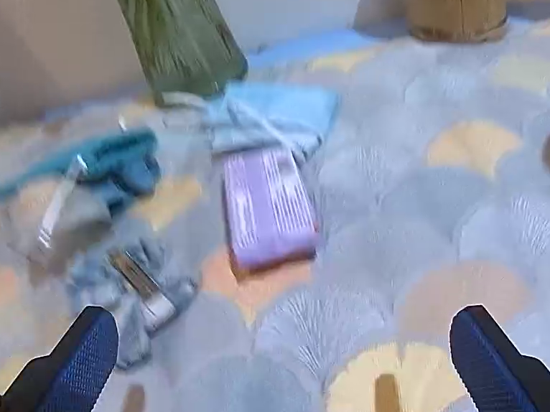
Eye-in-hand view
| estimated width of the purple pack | 4.2 centimeters. |
